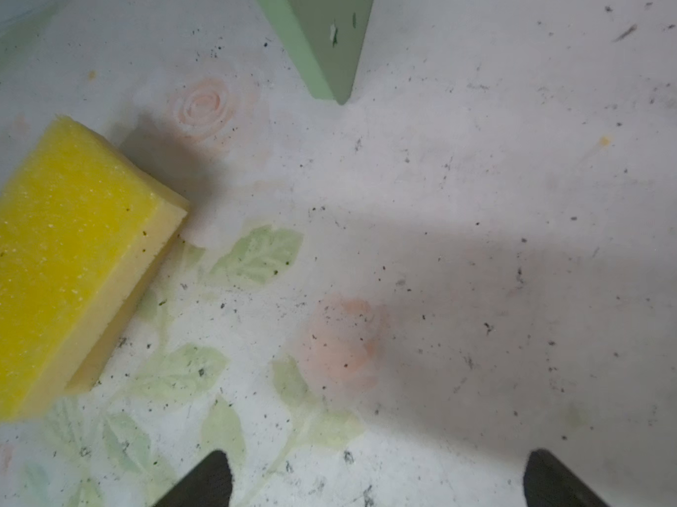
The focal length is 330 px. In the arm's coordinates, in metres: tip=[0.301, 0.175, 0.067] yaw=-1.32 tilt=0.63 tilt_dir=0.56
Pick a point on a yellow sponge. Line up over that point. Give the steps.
Yellow sponge: at (47, 271)
Going straight down, the gripper lands at: (402, 415)
Error right in the picture ~ -0.150 m
Error up in the picture ~ 0.060 m
Picture right, in the arm's axes = (cos(yaw), sin(yaw)) = (cos(-1.32), sin(-1.32)) = (0.248, -0.969)
Picture up, in the arm's axes = (-sin(yaw), cos(yaw)) = (0.969, 0.248)
Move = error right * picture right + error up * picture up = -0.150 * (0.248, -0.969) + 0.060 * (0.969, 0.248) = (0.021, 0.160) m
Goal = tip + move = (0.301, 0.175) + (0.021, 0.160) = (0.322, 0.335) m
Distance to move = sqrt(0.021**2 + 0.160**2) = 0.161 m
Lined up before the move (within 0.02 m)? 0.161 >= 0.02, so no
